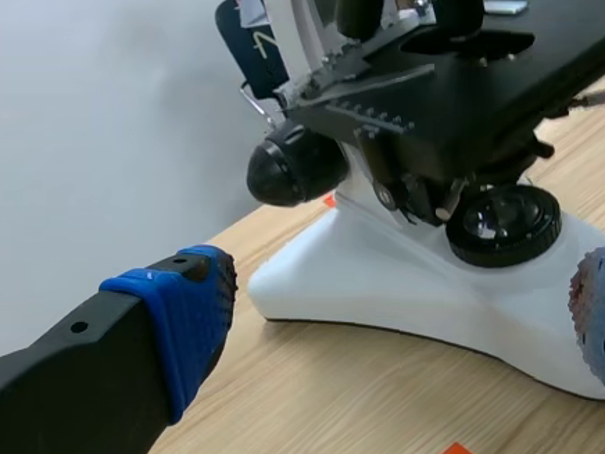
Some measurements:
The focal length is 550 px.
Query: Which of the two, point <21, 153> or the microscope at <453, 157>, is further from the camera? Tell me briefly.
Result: Probably point <21, 153>.
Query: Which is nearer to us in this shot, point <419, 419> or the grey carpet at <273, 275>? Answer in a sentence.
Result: I don't see any grey carpet in this image.
